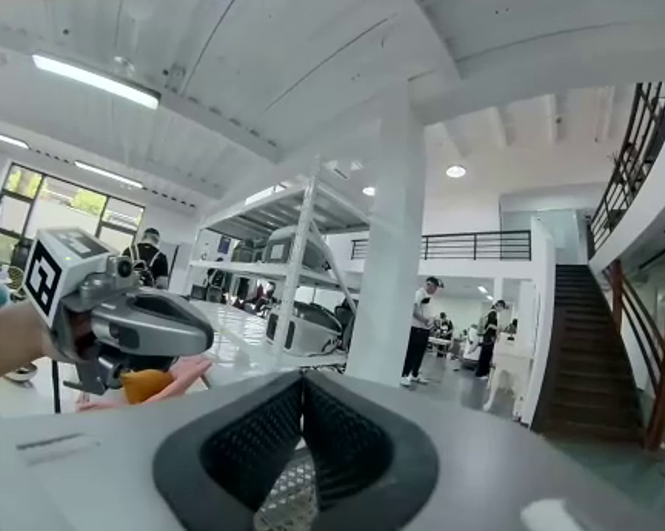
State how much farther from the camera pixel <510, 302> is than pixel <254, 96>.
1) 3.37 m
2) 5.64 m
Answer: 1) 3.37 m
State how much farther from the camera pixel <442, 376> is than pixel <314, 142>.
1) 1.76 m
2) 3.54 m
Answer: 1) 1.76 m
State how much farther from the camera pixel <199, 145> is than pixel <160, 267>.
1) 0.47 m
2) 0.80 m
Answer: 1) 0.47 m
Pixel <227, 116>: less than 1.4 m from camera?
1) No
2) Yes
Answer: 1) No
